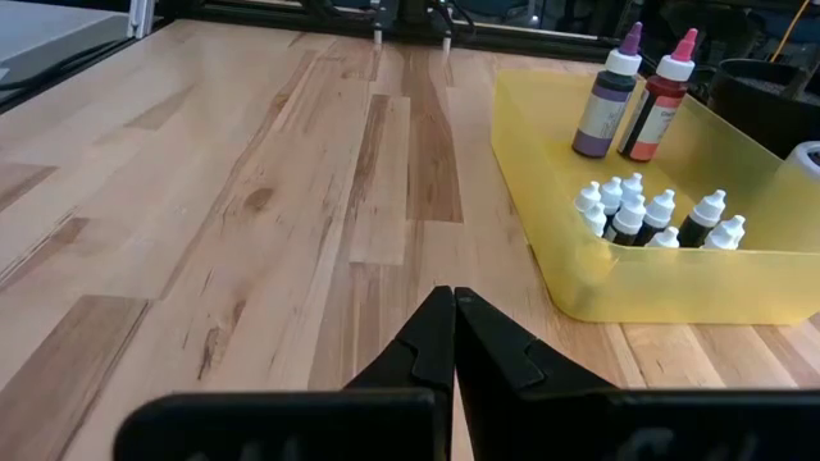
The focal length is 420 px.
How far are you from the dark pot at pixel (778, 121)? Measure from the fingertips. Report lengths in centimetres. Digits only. 35.4
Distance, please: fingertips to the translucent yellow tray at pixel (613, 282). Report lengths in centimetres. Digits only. 15.3
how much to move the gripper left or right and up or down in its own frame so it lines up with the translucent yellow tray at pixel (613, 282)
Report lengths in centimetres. right 9.9 and down 4.9
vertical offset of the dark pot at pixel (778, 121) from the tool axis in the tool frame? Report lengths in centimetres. up 2.5
